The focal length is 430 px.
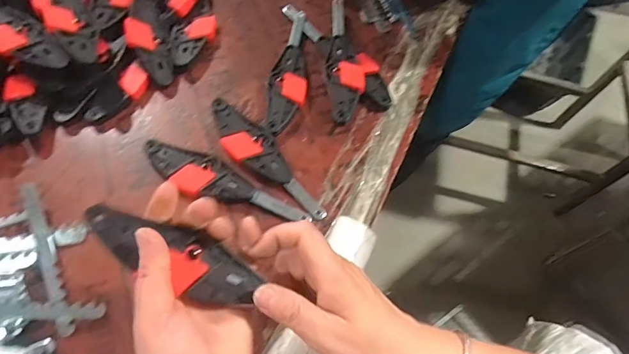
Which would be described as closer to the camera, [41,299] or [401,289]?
[41,299]

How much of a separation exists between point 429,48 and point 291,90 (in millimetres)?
196

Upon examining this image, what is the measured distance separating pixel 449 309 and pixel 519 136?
610 millimetres

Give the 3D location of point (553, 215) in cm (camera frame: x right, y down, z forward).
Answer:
(71.0, 11.5, 127.3)

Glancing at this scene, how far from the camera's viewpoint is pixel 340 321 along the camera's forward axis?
0.904 feet

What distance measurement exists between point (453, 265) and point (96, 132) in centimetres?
93.2

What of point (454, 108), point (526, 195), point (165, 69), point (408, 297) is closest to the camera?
point (165, 69)

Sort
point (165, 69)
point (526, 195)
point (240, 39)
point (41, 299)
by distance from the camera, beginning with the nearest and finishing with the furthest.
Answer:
point (41, 299)
point (165, 69)
point (240, 39)
point (526, 195)

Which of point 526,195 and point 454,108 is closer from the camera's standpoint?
point 454,108

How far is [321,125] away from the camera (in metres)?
0.48

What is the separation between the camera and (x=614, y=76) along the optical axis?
1187 millimetres

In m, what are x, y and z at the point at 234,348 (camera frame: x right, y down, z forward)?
(-0.051, 0.111, 0.277)

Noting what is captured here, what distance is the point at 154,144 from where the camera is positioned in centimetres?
44.6

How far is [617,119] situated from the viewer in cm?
126.1

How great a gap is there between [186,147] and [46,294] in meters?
0.19

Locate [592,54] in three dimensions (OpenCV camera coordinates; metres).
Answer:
(0.945, -0.416, 1.457)

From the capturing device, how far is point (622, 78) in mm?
1133

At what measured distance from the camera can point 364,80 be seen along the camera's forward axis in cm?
48.8

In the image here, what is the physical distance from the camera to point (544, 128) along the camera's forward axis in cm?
136.9

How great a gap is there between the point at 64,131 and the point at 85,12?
5.55 inches

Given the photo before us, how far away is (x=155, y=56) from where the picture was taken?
0.49 metres

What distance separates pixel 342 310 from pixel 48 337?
26.4 centimetres
